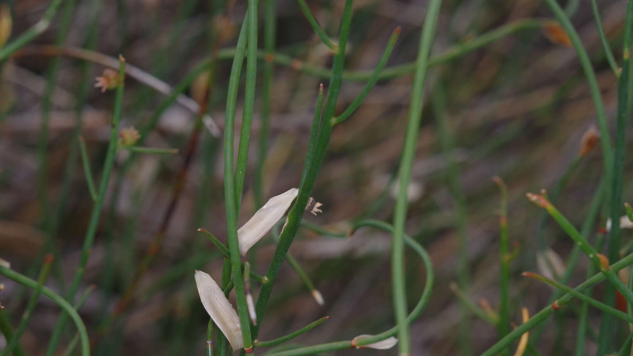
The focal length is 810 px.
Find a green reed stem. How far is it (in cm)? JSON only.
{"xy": [92, 221], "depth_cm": 15.7}
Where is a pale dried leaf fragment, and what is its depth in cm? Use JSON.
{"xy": [219, 308], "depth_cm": 13.0}
